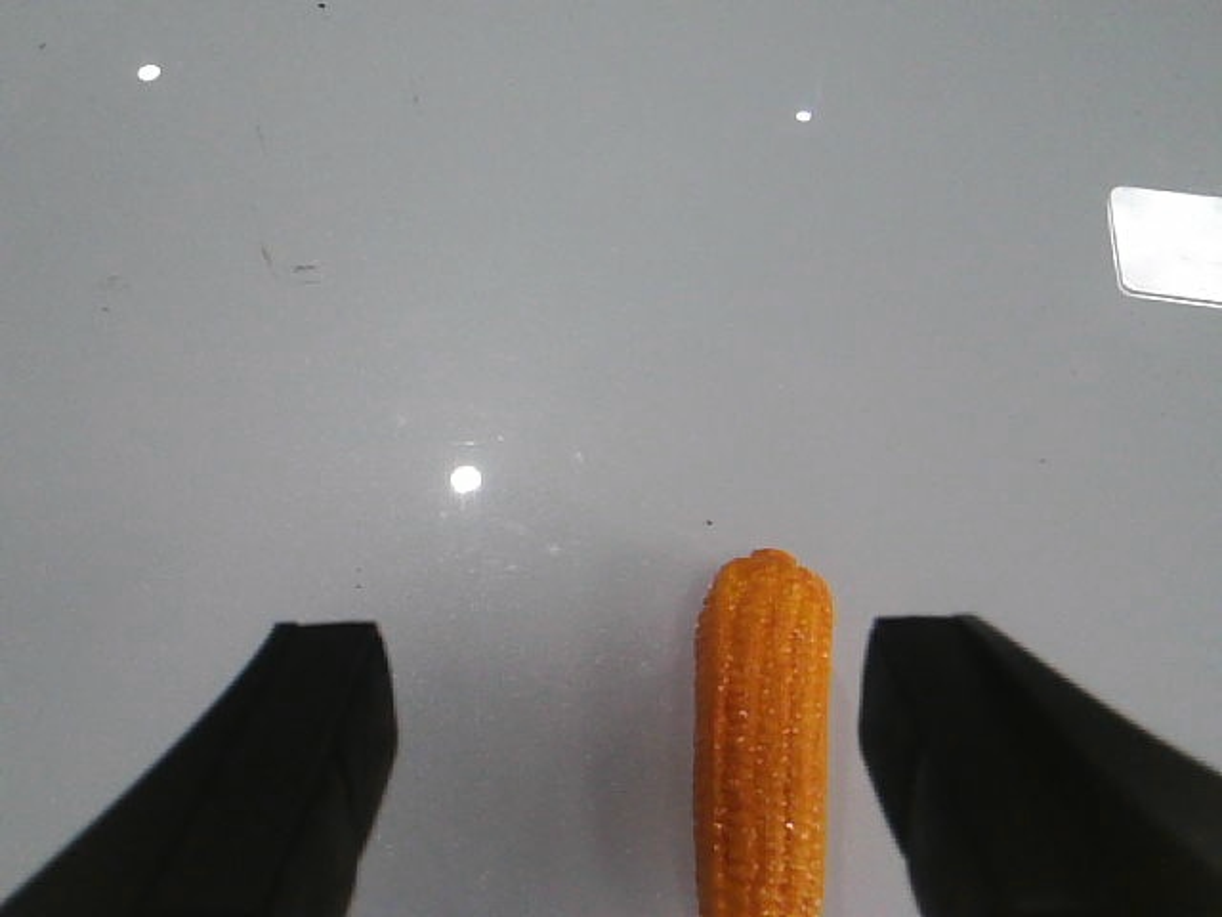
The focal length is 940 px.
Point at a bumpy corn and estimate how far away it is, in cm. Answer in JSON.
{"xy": [766, 619], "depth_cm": 31.5}
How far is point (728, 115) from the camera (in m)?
0.527
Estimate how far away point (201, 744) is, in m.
0.088
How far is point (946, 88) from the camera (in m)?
0.538
